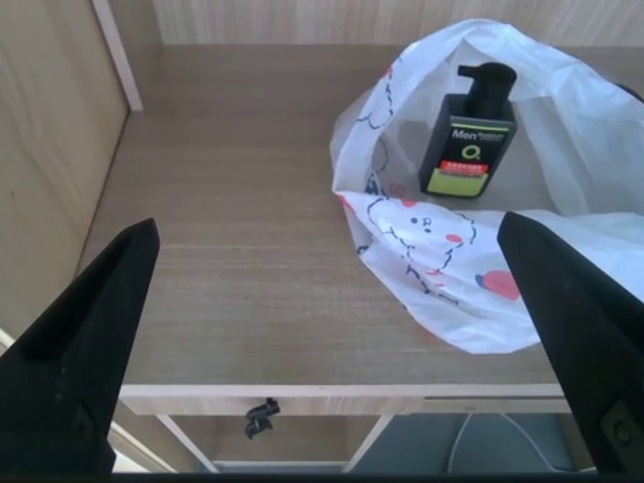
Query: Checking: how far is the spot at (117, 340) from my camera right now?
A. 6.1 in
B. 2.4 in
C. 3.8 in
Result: C.
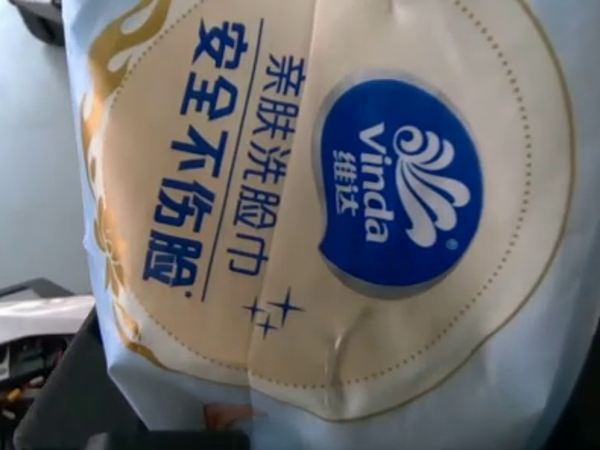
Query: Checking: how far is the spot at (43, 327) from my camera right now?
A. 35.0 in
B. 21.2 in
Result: A.
